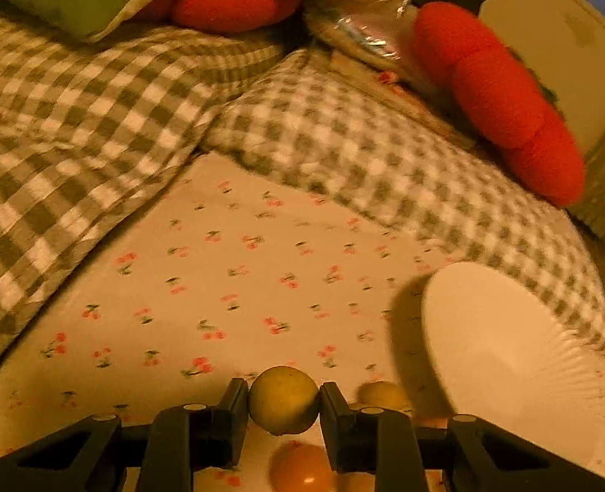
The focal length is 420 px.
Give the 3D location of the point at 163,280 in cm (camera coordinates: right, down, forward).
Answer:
(-9.1, 2.1, 26.5)

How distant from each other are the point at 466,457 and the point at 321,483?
142 mm

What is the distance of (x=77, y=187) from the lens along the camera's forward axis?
23.0cm

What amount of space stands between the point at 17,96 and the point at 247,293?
10.38 inches

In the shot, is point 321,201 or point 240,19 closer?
point 321,201

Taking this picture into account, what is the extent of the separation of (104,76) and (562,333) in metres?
0.474

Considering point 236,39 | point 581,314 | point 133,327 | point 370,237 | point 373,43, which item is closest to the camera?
point 133,327

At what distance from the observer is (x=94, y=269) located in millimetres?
249

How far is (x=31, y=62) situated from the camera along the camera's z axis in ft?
0.968

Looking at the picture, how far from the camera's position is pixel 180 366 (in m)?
0.228

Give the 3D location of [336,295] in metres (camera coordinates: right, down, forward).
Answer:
(0.026, 0.037, 0.319)

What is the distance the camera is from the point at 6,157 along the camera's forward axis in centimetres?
21.1

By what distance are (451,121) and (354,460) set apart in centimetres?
51.9

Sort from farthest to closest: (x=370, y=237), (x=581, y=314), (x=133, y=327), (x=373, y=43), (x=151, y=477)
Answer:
(x=373, y=43)
(x=581, y=314)
(x=370, y=237)
(x=133, y=327)
(x=151, y=477)

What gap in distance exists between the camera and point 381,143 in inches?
15.67

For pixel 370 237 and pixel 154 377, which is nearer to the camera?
pixel 154 377

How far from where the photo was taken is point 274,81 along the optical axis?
42.8 centimetres

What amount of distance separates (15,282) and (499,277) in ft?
1.241

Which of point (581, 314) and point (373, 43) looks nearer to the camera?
point (581, 314)

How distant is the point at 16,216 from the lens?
0.196 m

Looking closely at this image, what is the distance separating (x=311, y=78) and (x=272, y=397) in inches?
15.69

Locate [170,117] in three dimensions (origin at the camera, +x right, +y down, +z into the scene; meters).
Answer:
(-0.102, -0.103, 0.309)

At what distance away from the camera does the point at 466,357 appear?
0.313 m
